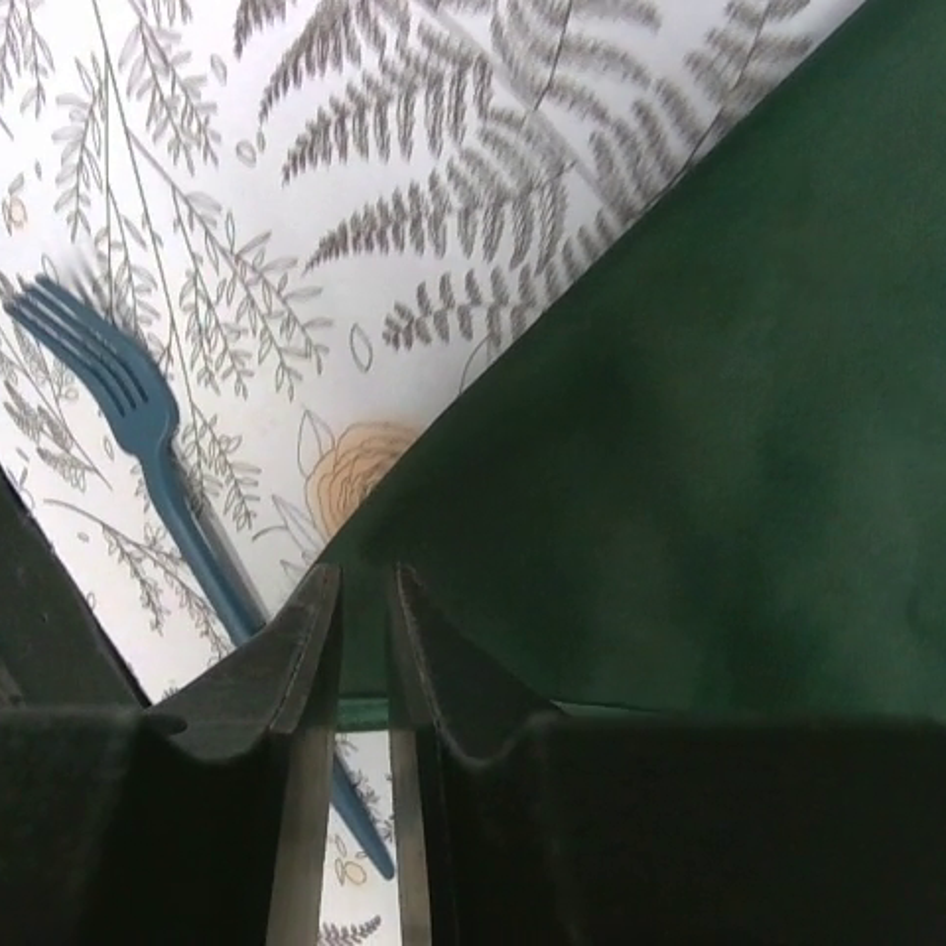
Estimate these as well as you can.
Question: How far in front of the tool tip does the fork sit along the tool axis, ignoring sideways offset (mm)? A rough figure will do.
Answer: 65 mm

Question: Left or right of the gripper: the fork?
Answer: left

